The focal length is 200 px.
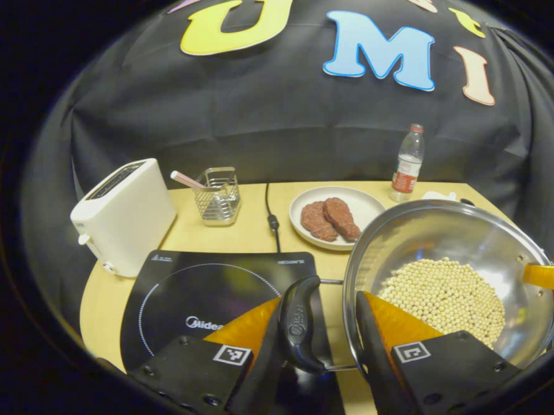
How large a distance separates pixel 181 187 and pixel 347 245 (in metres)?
0.54

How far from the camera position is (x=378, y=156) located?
0.53m

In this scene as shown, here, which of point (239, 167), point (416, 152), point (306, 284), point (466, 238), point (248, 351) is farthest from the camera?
point (239, 167)

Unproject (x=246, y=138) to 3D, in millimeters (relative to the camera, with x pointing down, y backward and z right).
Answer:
(-209, -507, -89)

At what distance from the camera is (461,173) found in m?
0.51

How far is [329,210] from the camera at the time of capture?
0.40 meters

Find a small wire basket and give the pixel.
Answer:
[218,195]

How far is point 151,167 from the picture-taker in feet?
1.15

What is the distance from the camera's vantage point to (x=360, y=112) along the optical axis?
45.2cm

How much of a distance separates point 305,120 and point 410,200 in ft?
1.25

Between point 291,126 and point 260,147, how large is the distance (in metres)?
0.11

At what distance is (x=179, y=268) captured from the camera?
27.0 centimetres

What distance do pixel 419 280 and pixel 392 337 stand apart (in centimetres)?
14.2

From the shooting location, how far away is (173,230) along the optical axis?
1.401 feet

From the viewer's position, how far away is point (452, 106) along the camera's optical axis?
380 millimetres

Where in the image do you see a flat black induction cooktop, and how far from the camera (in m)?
[212, 295], 0.228 m

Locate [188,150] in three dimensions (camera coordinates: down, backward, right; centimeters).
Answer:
(-18.1, -51.9, -26.4)

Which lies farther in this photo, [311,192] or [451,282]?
[311,192]

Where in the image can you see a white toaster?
[122,214]

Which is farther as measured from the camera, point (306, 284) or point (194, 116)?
point (194, 116)
